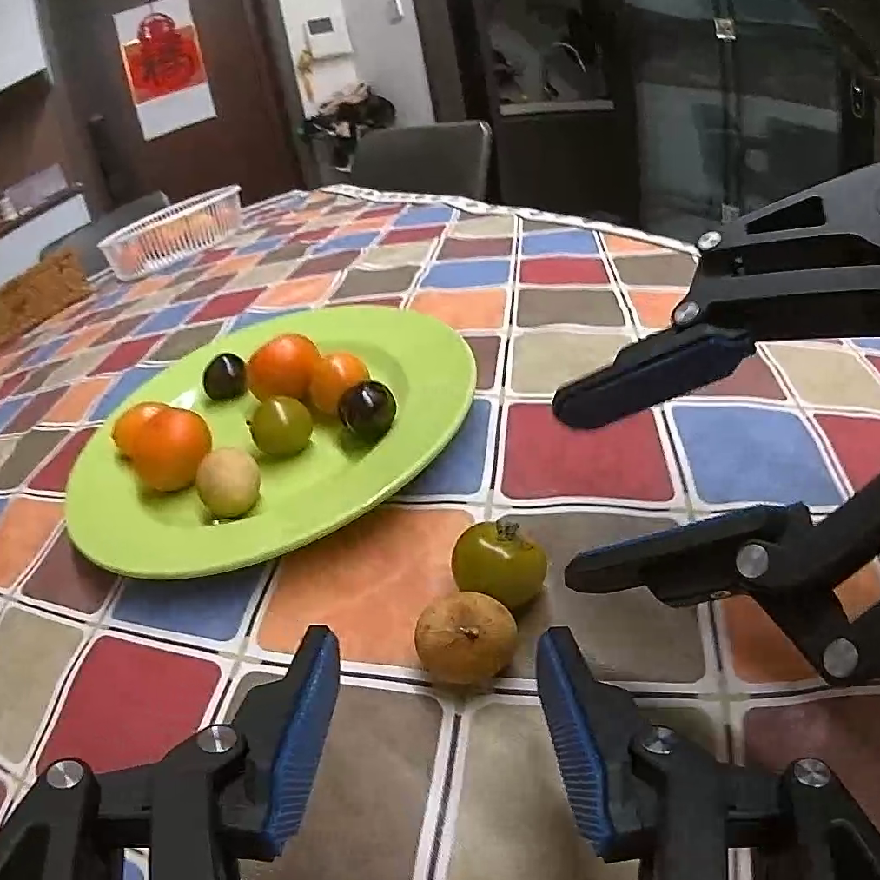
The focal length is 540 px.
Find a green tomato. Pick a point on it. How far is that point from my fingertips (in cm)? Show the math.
Where the fingertips would meet: at (436, 642), depth ≈ 13.1 cm
Green tomato: at (498, 562), depth ≈ 15.1 cm
Ahead = object depth − fingertip depth = 15.1 − 13.1 = 2.0 cm
Right of the fingertips ≈ 1.8 cm
Down from the fingertips ≈ -1.8 cm
Straight-line distance = √(ahead² + right² + down²) = √(2.0² + 1.8² + (-1.8)²) = 3.2 cm
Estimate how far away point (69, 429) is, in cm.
32.6
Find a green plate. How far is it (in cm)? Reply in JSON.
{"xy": [131, 530], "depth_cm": 20.3}
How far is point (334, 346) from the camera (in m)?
0.30
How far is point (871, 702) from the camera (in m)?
0.11
